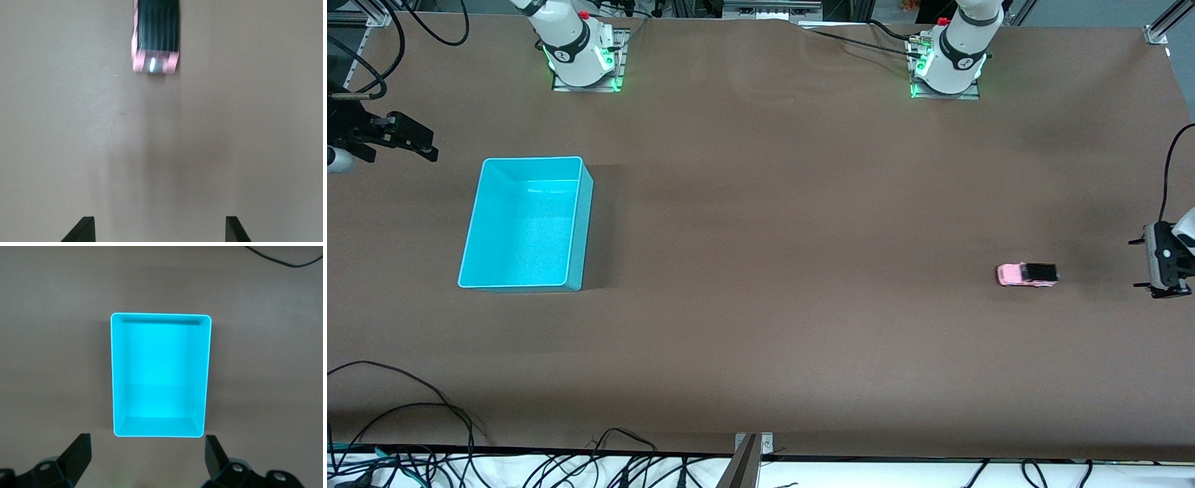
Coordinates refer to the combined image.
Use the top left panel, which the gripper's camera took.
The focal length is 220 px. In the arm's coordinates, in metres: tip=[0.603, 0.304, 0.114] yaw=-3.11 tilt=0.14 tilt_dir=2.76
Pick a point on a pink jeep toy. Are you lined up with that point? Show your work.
Pink jeep toy: pixel (156, 34)
Spot straight below the gripper: (154, 172)
Offset right in the image ~ 0.007 m
Offset up in the image ~ 0.163 m
Image right, in the arm's axes = (cos(yaw), sin(yaw)) = (cos(-3.11), sin(-3.11)) = (-1.000, -0.032)
Image up, in the arm's axes = (-sin(yaw), cos(yaw)) = (0.032, -1.000)
Move = offset right * image right + offset up * image up = 0.007 * (-1.000, -0.032) + 0.163 * (0.032, -1.000) = (-0.002, -0.163) m
Target = tip + move = (0.603, 0.304) + (-0.002, -0.163) = (0.601, 0.141) m
Length of the move = sqrt((-0.002)**2 + (-0.163)**2) = 0.163 m
Lined up (within 0.02 m)? 0.163 >= 0.02, so no
